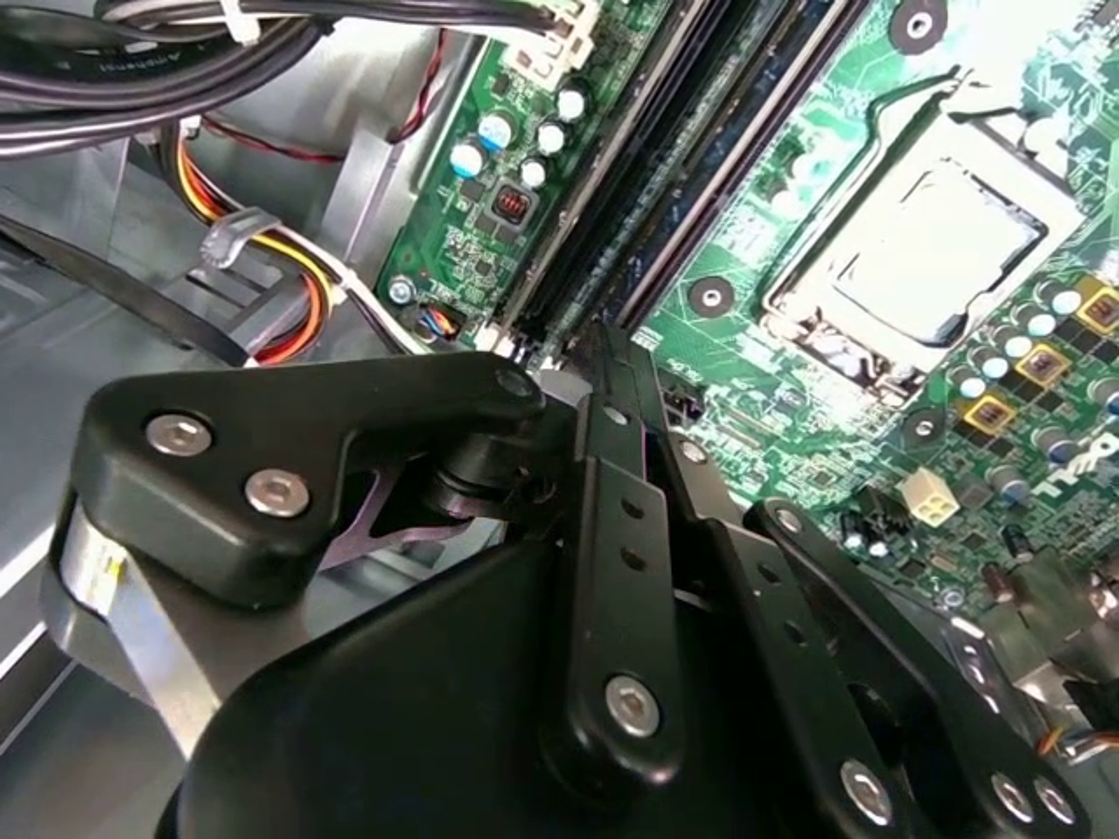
Question: What's the depth to the green board located at column 791, row 429? Answer in a sentence.
Answer: It's about 20.6 cm away.

Question: Jaw opening for the processor socket located at column 953, row 205? Tell me briefly.
Answer: 5.2 cm

